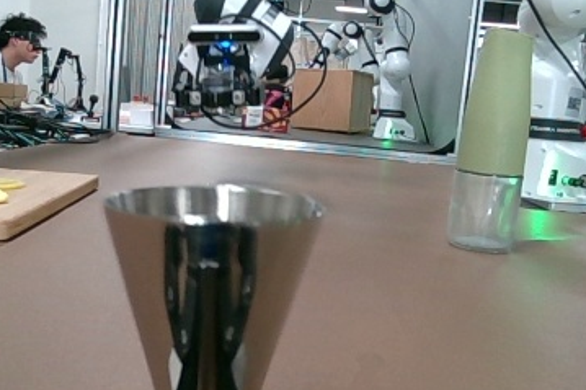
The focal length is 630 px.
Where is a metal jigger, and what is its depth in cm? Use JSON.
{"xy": [213, 255], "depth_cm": 11.6}
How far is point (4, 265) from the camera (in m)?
0.467
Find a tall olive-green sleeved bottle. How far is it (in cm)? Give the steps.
Location: (495, 128)
Edges: (461, 136), (526, 145)
Apparent span = √((526 − 461)² + (145 − 136)²) = 66 px
Real span ≈ 6.6 cm
Distance from the camera = focal length × real span ÷ apparent span = 630 × 6.6 ÷ 66 = 63.0 cm
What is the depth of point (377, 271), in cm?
54.9
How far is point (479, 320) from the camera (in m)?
0.437
